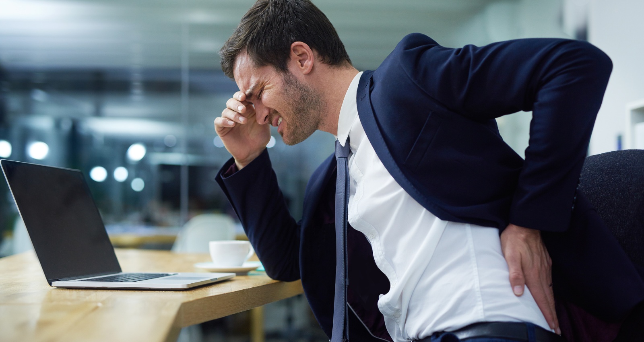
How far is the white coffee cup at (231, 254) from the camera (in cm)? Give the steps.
Edges: (209, 253), (254, 251)
True span ≈ 11.5 cm
Apparent span = √((254 − 209)² + (253 − 251)²) = 45 px
Focal length ≈ 440 px
Distance from the camera = focal length × true span / apparent span = 440 × 11.5 / 45 = 112.4 cm
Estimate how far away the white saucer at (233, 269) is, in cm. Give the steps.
Edges: (194, 266), (261, 265)
True span ≈ 17.2 cm
Apparent span = √((261 − 194)² + (266 − 265)²) = 67 px
Distance from the camera = focal length × true span / apparent span = 440 × 17.2 / 67 = 113.0 cm
